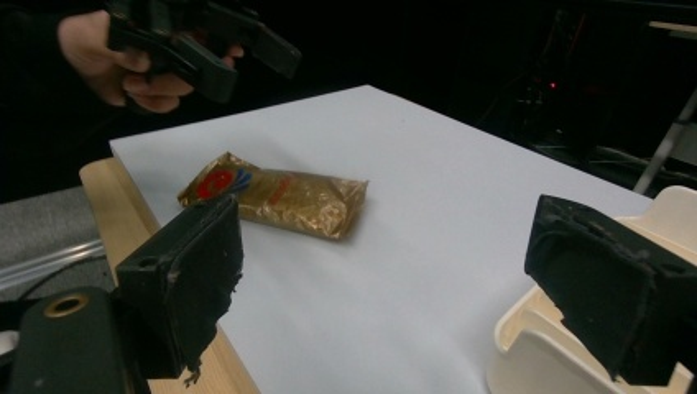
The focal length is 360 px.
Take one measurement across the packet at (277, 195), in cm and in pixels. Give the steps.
Physical span ≈ 19.1 cm
Edge pixels: (195, 178), (359, 212)
Span in the image = √((359 - 195)² + (212 - 178)²) = 167 px
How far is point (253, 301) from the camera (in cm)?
29.5
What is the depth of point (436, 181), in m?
0.465
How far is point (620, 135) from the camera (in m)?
1.935
